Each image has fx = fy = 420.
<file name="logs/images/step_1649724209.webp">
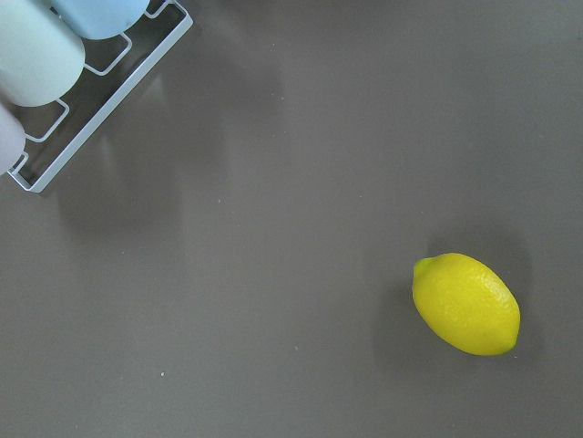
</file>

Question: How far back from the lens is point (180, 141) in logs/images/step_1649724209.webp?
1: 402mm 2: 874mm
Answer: 1: 402mm

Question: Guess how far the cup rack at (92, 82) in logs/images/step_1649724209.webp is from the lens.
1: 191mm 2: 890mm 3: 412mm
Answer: 3: 412mm

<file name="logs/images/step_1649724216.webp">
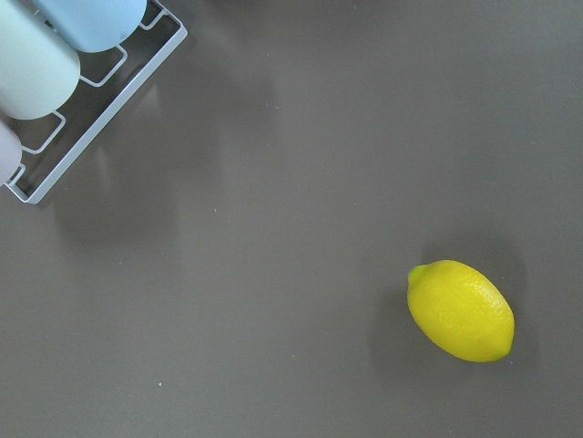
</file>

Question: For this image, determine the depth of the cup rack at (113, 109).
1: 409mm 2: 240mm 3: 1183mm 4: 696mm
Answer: 1: 409mm

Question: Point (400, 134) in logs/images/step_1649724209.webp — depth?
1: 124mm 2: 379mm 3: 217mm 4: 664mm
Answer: 2: 379mm

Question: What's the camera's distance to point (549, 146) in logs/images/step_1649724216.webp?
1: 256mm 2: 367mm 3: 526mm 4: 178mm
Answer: 2: 367mm

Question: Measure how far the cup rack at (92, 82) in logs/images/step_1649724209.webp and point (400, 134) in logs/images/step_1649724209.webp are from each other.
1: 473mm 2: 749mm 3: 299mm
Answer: 3: 299mm

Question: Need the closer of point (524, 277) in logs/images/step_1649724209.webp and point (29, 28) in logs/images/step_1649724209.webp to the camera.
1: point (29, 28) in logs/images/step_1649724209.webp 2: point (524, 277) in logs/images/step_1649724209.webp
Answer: 1: point (29, 28) in logs/images/step_1649724209.webp

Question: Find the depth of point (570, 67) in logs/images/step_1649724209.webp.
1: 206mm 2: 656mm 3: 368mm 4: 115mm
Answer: 3: 368mm

